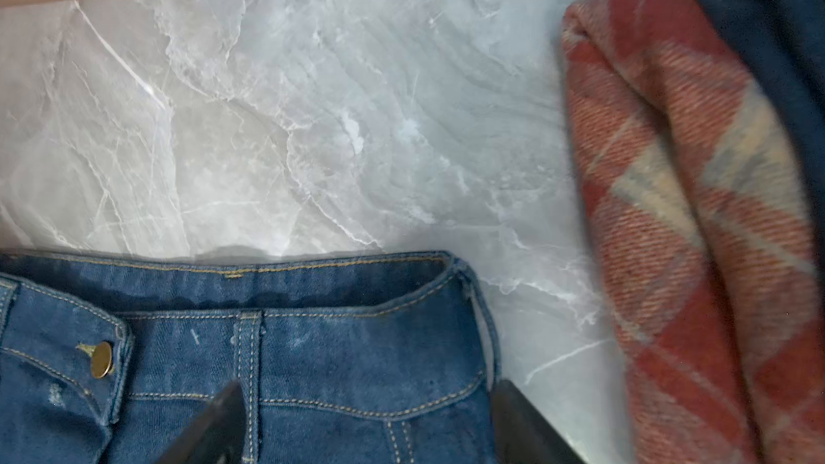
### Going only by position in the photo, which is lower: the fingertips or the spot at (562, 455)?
the spot at (562, 455)

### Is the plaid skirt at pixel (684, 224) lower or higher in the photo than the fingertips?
higher

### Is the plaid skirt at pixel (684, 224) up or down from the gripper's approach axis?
up

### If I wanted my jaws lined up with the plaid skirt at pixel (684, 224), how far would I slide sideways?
right: 12.4cm

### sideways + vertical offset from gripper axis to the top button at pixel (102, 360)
left: 13.9cm / down: 6.5cm

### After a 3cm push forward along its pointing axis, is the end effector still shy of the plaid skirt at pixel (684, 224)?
yes

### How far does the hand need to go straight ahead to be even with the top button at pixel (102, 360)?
around 6.7cm

